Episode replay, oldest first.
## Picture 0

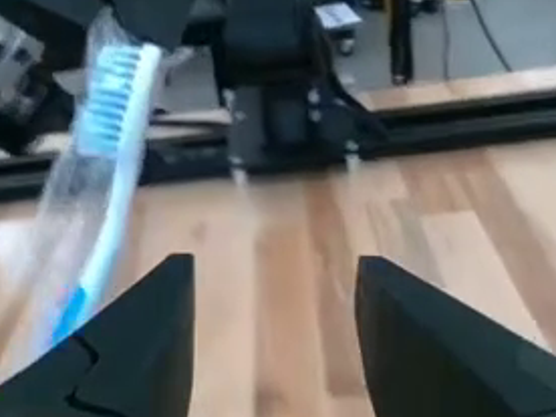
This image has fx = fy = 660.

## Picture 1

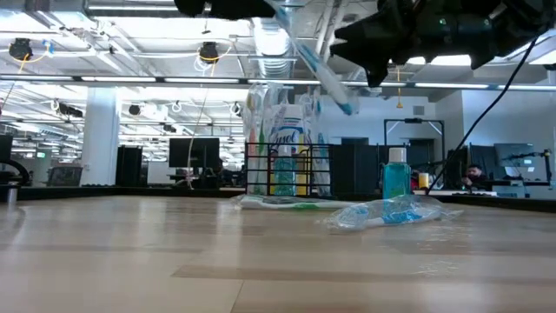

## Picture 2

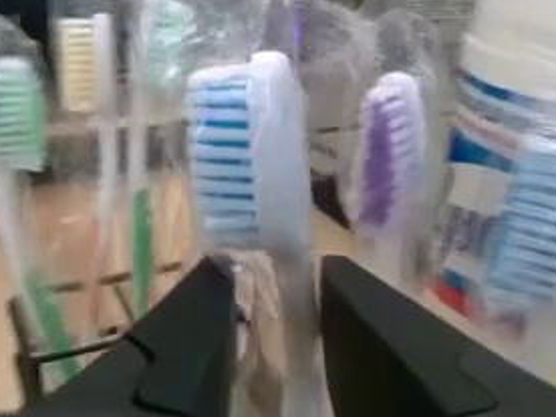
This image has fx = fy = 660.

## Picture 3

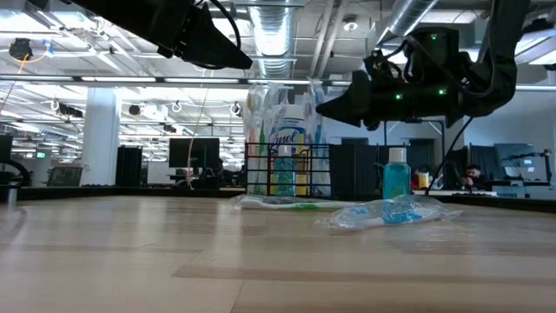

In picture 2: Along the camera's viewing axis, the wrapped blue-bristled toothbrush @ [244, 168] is 3.6 in out.
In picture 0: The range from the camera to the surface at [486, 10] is 149.1 in.
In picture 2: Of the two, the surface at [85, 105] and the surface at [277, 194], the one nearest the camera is the surface at [277, 194].
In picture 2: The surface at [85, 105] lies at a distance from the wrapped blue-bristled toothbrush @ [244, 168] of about 4.9 in.
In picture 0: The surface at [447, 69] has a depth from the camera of 120.0 in.
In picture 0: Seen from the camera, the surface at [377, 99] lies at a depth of 29.3 in.
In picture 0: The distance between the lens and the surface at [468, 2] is 154.2 in.
